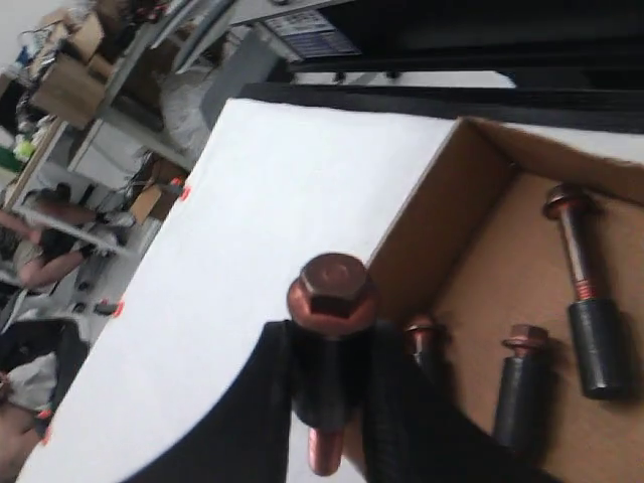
Is pixel (356, 128) farther from the camera than pixel (166, 169), or is it the other way around?
Answer: Farther: pixel (166, 169)
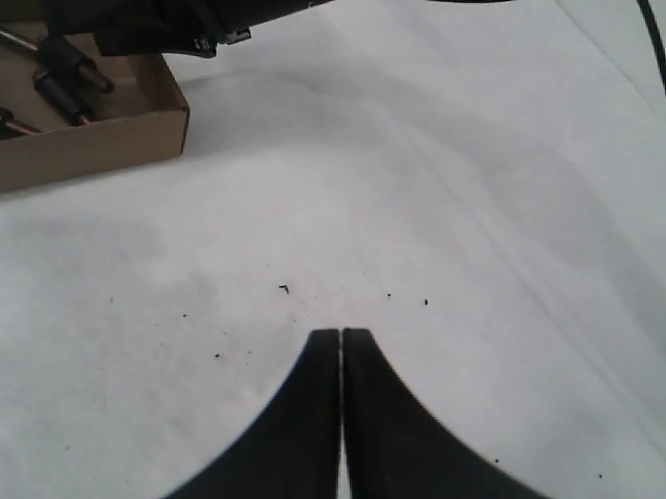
Is pixel (516, 243) farther from the camera than pixel (270, 299), or is it the other way around?
Answer: Farther: pixel (516, 243)
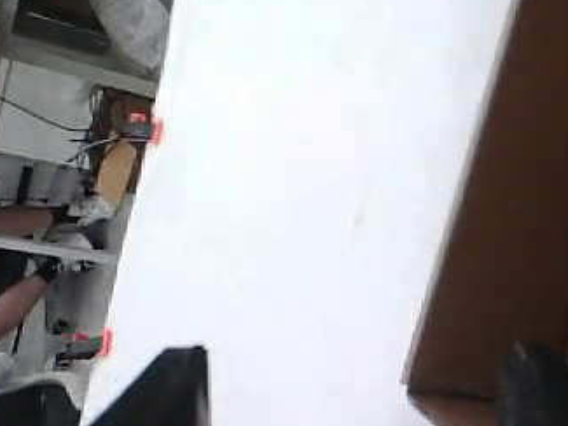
Is pixel (481, 332) farther from the camera than pixel (432, 110), or is it the other way around?
Answer: Farther: pixel (432, 110)
